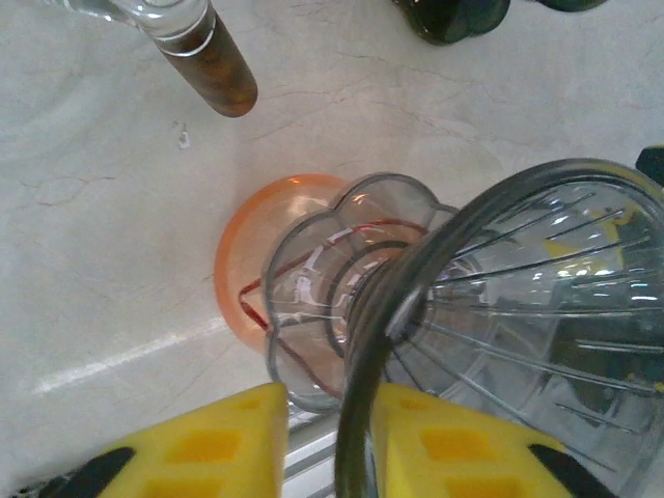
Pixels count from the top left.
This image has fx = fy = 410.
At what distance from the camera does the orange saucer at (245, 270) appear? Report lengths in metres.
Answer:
Around 0.221 m
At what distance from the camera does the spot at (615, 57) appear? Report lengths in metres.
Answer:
Around 0.311 m
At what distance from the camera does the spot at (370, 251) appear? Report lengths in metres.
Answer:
Around 0.143 m
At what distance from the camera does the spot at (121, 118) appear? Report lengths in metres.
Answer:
Around 0.186 m
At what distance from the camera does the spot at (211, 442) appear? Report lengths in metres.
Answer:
Around 0.069 m
